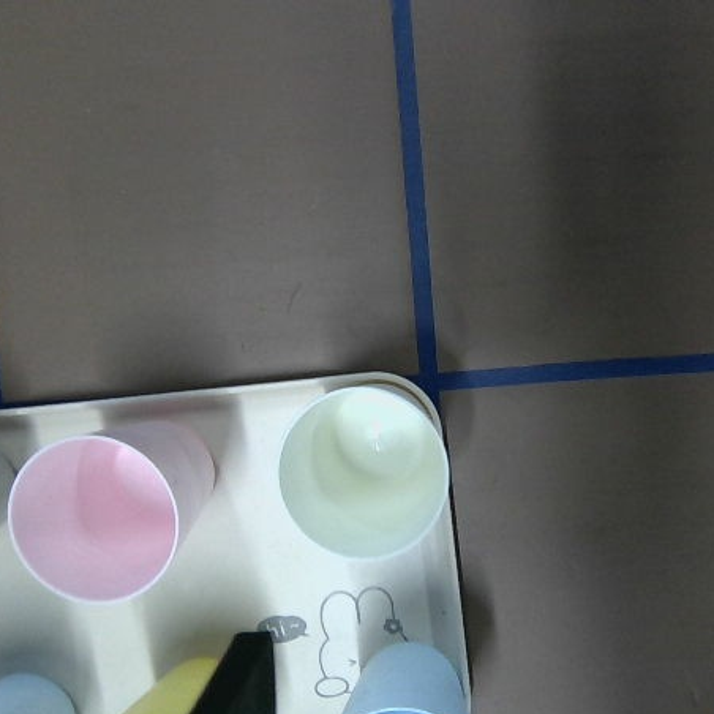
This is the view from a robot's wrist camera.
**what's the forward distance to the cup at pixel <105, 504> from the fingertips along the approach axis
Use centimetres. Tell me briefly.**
21.3 cm.

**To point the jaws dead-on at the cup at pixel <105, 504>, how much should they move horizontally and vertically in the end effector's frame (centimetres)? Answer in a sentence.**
It's 19.0 cm to the left and 3.0 cm down.

